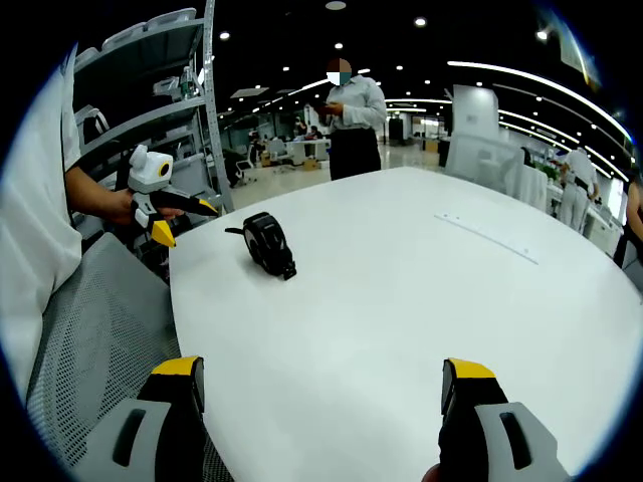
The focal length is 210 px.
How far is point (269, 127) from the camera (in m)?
5.34
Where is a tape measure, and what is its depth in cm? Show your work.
Position in the image: (265, 241)
Endpoints: (245, 219), (295, 272)
Size in pixels = √((295 − 245)² + (272 − 219)²) = 73 px
True size ≈ 11.8 cm
Depth = focal length × true size / size in pixels = 210 × 11.8 / 73 = 33.9 cm
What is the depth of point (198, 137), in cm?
126.9
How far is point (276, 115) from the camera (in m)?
5.30
